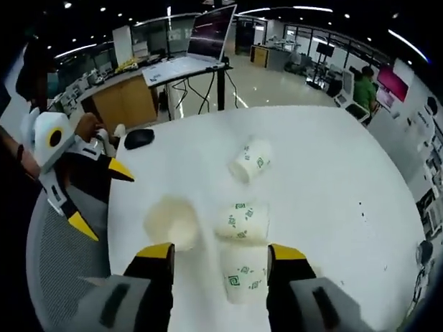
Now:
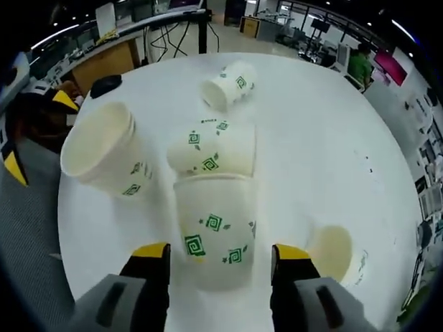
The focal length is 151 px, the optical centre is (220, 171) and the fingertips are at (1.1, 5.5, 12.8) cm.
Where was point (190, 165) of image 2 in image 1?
[228, 235]
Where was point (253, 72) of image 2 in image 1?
[269, 148]
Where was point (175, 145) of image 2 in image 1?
[220, 225]
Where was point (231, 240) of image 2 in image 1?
[253, 277]
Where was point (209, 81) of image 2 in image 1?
[236, 161]
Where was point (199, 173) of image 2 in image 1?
[234, 239]
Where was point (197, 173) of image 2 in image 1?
[232, 239]
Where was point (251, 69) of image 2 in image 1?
[268, 147]
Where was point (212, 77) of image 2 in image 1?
[238, 154]
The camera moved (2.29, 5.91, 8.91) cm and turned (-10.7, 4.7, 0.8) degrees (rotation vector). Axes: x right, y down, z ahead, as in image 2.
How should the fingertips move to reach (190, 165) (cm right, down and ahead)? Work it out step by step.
Match in image 1: (228, 235)
Lens distortion: too large to triangulate
Estimated depth: about 13.7 cm
Right of the camera = (x - centre x) * depth / focal length = (190 - 220) * 13.7 / 151 = -2.7 cm
Down from the camera = (y - centre y) * depth / focal length = (165 - 171) * 13.7 / 151 = -0.5 cm
Offset = (right, down, depth) - fingertips = (-2.7, -0.5, 13.7) - (1.1, 5.5, 12.8) = (-3.8, -6.0, 0.9) cm
Between the fingers? no
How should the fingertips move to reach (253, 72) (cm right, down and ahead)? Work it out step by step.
Match in image 1: (269, 148)
Lens distortion: too large to triangulate
Estimated depth: about 20.3 cm
Right of the camera: about 5.4 cm
Down from the camera: about -16.3 cm
Offset = (right, down, depth) - fingertips = (5.4, -16.3, 20.3) - (1.1, 5.5, 12.8) = (4.3, -21.8, 7.5) cm
Between the fingers? no
